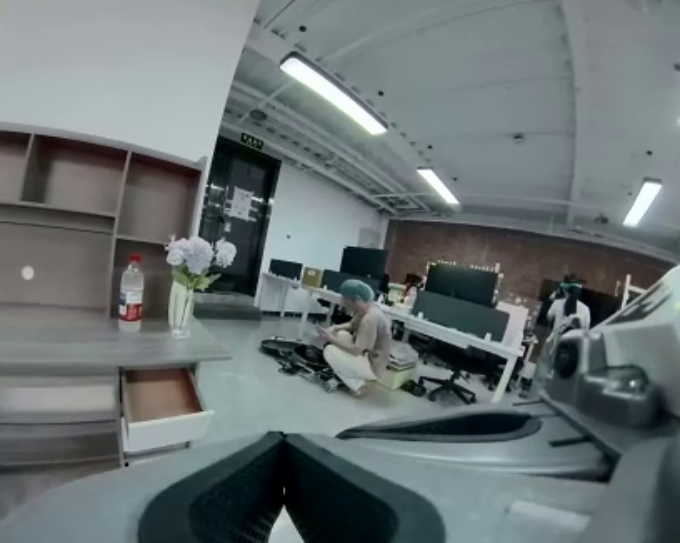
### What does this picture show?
A wide-angle view past grey and black robot parts shows an office with a desk and flowers on the left, a person sitting low near the floor in the middle, and white tables with monitors behind.

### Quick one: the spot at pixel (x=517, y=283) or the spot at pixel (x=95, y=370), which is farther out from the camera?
spot at pixel (x=517, y=283)

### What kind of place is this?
It is an indoor office or workshop space with desks and ceiling lights.

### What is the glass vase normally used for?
It is normally used for holding flowers.

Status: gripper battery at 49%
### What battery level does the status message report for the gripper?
49%

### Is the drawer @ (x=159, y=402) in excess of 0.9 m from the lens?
nope

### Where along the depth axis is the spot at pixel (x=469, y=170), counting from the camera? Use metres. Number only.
3.57

